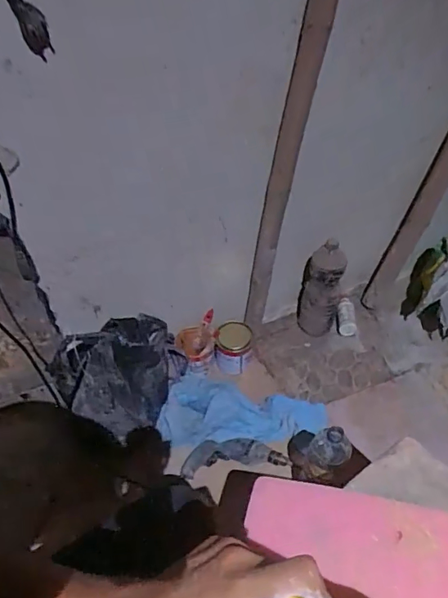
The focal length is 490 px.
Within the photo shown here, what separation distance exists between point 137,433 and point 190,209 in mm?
552

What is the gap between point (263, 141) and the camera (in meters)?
0.995

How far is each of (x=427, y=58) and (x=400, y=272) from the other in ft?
1.907

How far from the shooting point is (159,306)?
4.105ft

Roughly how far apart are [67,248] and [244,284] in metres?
0.432

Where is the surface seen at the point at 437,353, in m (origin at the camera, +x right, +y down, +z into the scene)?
(0.630, 0.168, 1.391)

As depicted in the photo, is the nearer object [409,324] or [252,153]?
[252,153]

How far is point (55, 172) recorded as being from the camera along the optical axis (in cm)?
94.5

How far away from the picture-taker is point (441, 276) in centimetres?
127.7

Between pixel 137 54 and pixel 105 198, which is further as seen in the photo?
pixel 137 54

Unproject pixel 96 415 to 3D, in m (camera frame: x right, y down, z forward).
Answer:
(-0.293, 0.278, 1.111)

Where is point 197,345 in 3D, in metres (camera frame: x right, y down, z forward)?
(-0.072, 0.139, 1.346)

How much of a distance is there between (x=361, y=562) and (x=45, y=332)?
114.5 cm

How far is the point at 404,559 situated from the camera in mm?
613

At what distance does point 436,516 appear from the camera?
2.148ft

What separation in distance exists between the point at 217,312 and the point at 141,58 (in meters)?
0.578

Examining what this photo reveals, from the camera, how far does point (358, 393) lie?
4.209ft

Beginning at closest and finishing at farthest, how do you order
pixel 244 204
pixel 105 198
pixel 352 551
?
1. pixel 352 551
2. pixel 105 198
3. pixel 244 204

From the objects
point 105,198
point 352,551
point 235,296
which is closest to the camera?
point 352,551

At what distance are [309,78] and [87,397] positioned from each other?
79.9 centimetres

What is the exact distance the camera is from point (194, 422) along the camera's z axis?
1.183 meters

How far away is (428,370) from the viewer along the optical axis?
1354 millimetres

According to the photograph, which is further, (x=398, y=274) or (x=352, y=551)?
(x=398, y=274)
